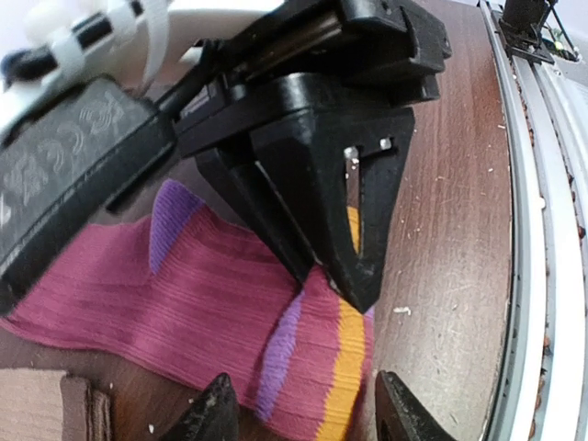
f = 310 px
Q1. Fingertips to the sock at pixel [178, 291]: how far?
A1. Roughly 79 millimetres.

